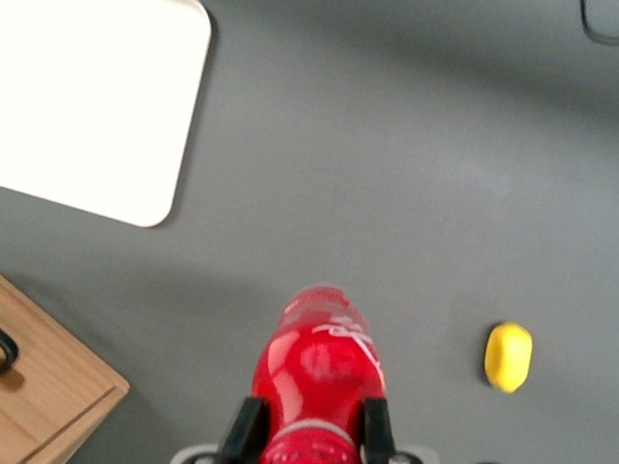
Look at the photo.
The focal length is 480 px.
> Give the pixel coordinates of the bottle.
(317, 428)
